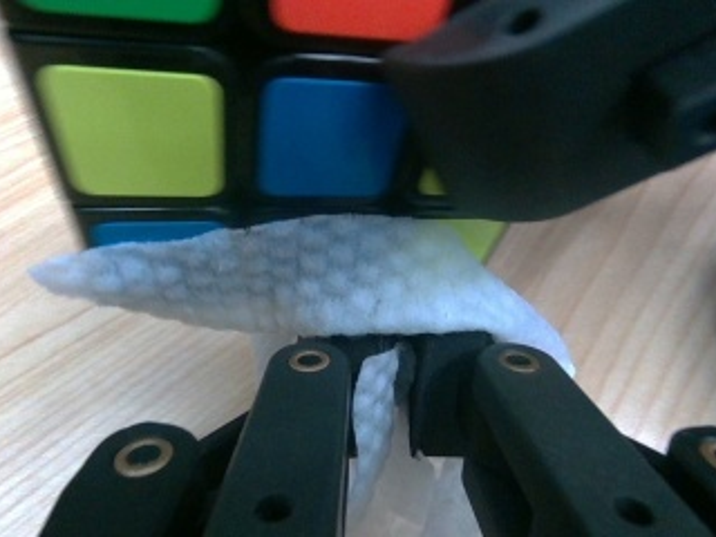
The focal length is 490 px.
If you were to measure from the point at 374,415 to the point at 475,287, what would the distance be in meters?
0.03

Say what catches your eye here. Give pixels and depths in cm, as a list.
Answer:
- white wet wipe (314, 278): 8.0 cm
- cube (236, 124): 4.1 cm

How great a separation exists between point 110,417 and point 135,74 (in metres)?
0.10

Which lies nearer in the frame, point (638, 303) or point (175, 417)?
point (175, 417)

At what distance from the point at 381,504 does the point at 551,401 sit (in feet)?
0.19

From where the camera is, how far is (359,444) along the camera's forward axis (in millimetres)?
90

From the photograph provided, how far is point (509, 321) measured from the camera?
0.10 metres

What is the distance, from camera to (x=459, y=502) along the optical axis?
0.378 feet

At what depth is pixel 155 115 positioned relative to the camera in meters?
0.04

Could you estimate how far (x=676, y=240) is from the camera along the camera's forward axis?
0.17 m

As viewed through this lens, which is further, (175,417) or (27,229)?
(27,229)

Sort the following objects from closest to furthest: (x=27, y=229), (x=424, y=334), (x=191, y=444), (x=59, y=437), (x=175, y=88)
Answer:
(x=175, y=88) < (x=191, y=444) < (x=424, y=334) < (x=59, y=437) < (x=27, y=229)

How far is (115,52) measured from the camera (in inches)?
1.34

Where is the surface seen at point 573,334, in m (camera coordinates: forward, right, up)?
(0.145, 0.063, -0.019)

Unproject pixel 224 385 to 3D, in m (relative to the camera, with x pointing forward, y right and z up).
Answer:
(0.124, -0.034, -0.030)

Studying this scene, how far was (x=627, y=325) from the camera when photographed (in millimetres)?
149

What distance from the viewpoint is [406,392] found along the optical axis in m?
0.10

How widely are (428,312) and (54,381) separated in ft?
0.32
